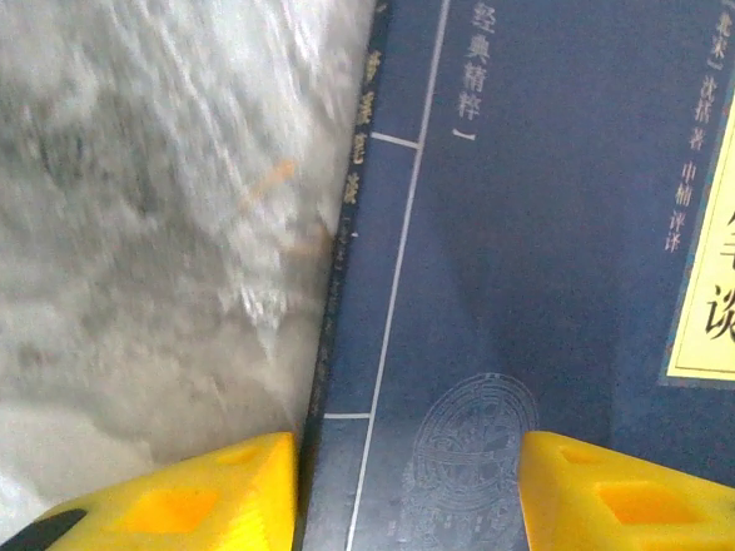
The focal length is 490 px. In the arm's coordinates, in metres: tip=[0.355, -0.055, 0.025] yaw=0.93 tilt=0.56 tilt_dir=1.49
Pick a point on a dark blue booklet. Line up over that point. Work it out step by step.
Dark blue booklet: at (562, 253)
Where the gripper would land: (401, 455)
Gap right in the picture ≈ 0.036 m
Gap up in the picture ≈ 0.038 m
Picture right, in the arm's axes = (cos(yaw), sin(yaw)) = (cos(0.93), sin(0.93)) = (0.598, 0.802)
Picture up, in the arm's axes = (-sin(yaw), cos(yaw)) = (-0.802, 0.598)
Move = gap right × picture right + gap up × picture up = 0.036 × (0.598, 0.802) + 0.038 × (-0.802, 0.598) = (-0.009, 0.052) m
Target = tip + move = (0.355, -0.055) + (-0.009, 0.052) = (0.346, -0.003) m
Distance to move = √((-0.009)² + 0.052²) = 0.053 m
Already lined up (within 0.02 m)? 0.053 ≥ 0.02, so no
